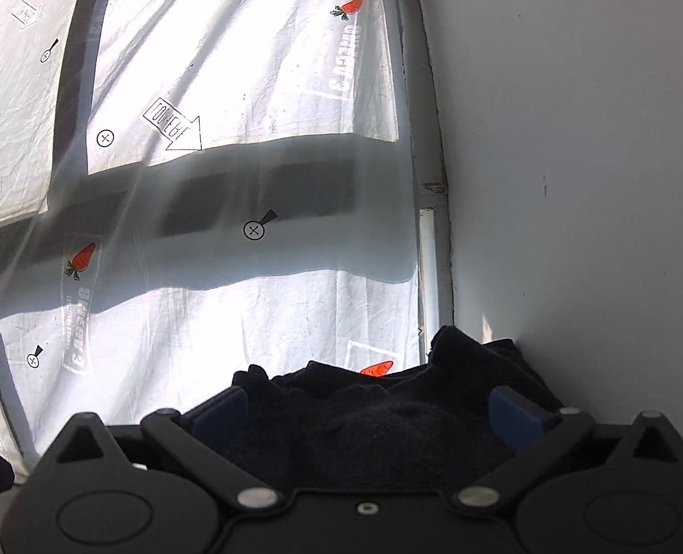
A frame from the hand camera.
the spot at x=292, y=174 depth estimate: 0.512 m.
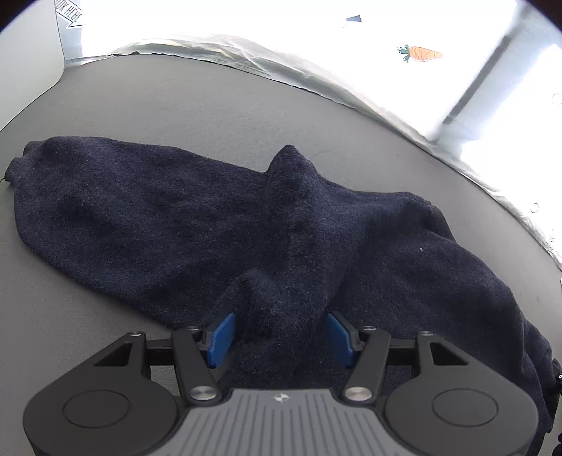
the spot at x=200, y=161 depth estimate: 0.243 m.
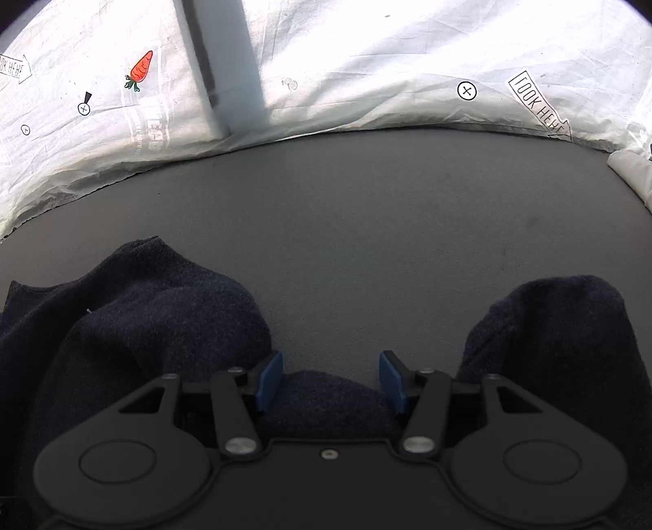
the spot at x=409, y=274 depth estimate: 0.204 m.
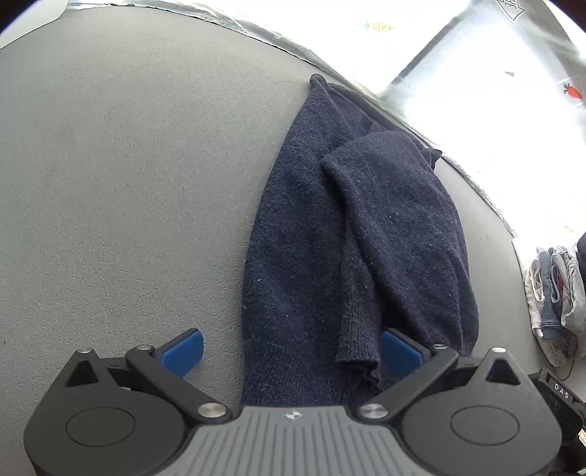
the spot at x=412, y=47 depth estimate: 0.378 m.
